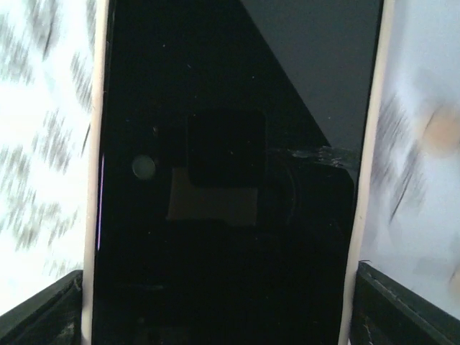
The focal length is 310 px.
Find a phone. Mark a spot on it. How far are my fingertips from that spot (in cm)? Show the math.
Where the fingertips would meet: pixel (218, 285), depth ≈ 9.5 cm
Phone: pixel (223, 210), depth ≈ 8.8 cm
Forward = object depth − fingertip depth = 8.8 − 9.5 = -0.7 cm
Right of the fingertips ≈ 0.1 cm
Down from the fingertips ≈ -2.4 cm
Straight-line distance = √(forward² + right² + down²) = √((-0.7)² + 0.1² + (-2.4)²) = 2.5 cm
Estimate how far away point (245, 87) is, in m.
0.085
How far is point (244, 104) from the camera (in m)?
0.085
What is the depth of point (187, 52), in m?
0.085
